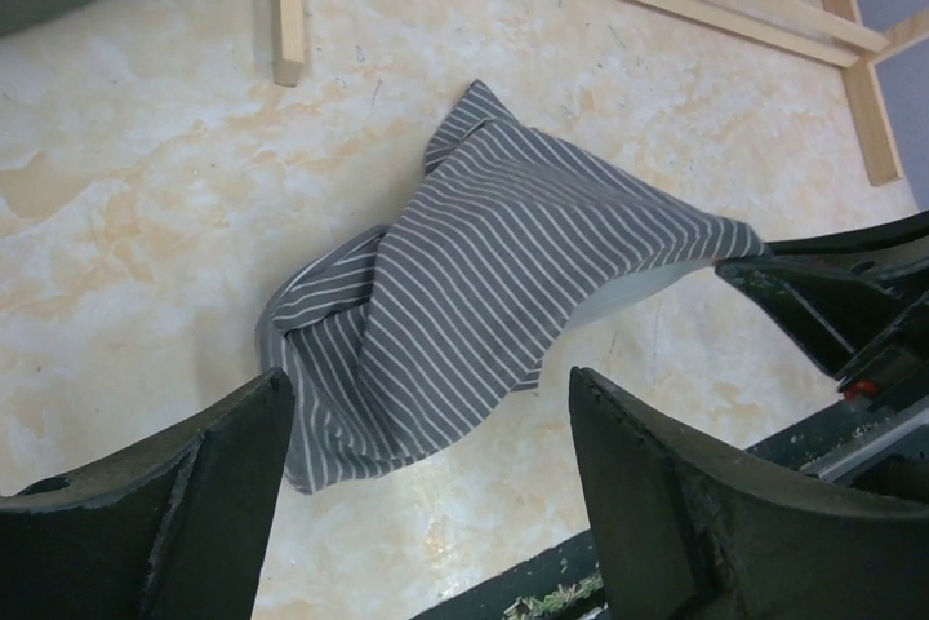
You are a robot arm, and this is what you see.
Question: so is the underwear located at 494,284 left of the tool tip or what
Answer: no

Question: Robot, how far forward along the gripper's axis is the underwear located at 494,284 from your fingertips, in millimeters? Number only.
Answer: 97

